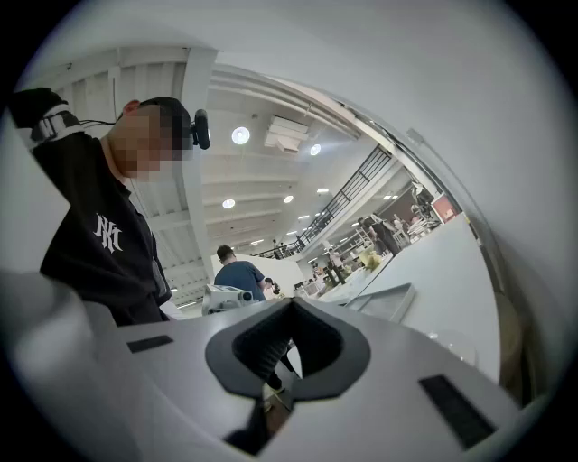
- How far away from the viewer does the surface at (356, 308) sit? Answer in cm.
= 49.6
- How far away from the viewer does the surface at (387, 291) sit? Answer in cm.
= 43.7
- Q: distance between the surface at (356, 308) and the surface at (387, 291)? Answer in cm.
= 14.7
